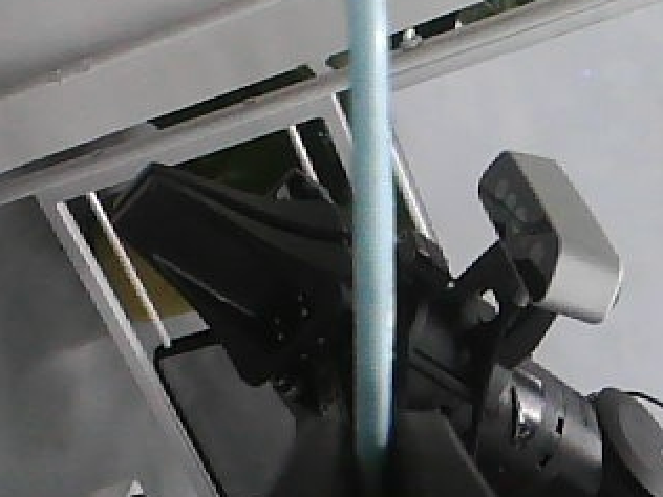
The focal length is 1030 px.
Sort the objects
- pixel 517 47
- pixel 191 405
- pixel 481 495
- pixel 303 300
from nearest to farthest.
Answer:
1. pixel 481 495
2. pixel 303 300
3. pixel 517 47
4. pixel 191 405

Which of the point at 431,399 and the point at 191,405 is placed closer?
the point at 431,399

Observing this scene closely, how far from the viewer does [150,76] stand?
4.674 ft

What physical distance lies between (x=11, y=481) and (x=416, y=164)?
91.0 cm

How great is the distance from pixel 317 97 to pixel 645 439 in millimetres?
728

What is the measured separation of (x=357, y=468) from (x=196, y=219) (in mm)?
241

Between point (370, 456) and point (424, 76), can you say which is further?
point (424, 76)

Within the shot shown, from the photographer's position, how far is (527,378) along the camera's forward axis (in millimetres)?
389

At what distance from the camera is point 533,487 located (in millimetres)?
394

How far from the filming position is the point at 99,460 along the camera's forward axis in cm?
190.5

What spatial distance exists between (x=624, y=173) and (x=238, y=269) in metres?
0.824

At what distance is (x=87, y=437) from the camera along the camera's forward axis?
187.4 cm

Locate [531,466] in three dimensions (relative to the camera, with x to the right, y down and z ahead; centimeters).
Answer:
(7.5, 8.2, 38.7)

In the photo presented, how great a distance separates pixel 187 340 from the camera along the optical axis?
49.33 inches

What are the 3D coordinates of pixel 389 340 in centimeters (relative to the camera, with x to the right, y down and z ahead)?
(0.6, 1.0, 11.0)

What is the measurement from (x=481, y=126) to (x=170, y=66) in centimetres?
51.0

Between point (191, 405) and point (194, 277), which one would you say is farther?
point (191, 405)

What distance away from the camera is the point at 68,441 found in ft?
5.969

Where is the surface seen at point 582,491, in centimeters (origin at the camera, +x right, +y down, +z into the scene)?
(9.8, 9.6, 40.4)

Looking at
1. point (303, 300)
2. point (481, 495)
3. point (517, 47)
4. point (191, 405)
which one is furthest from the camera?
point (191, 405)

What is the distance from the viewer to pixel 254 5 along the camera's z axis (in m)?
1.350

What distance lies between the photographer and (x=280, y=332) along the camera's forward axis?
35.4 cm

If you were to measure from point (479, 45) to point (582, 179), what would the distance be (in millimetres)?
189
